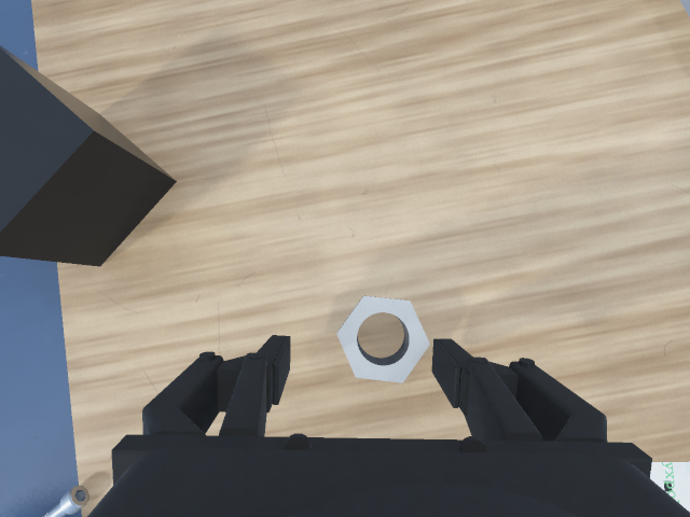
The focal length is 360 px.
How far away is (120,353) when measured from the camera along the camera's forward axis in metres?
0.163

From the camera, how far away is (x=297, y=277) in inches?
6.40

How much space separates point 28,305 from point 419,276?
18.3cm

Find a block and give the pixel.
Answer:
(66, 173)

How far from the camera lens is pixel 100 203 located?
0.140m

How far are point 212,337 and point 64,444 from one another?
83 mm

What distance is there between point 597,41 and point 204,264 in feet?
0.690

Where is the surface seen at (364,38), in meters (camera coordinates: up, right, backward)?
(0.106, 0.010, -0.173)

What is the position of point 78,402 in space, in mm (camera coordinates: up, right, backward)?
(-65, -120, -161)

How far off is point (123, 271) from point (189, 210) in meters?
0.041

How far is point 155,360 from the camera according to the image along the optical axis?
0.531 ft

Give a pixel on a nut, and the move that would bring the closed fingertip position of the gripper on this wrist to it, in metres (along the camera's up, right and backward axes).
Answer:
(391, 363), offset (-0.004, 0.012, 0.001)

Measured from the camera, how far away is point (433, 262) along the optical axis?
0.527 ft

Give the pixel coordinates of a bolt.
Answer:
(70, 502)

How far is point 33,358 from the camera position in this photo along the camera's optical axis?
0.545 ft

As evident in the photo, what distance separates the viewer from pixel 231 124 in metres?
0.171

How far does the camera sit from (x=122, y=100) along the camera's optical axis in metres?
0.175
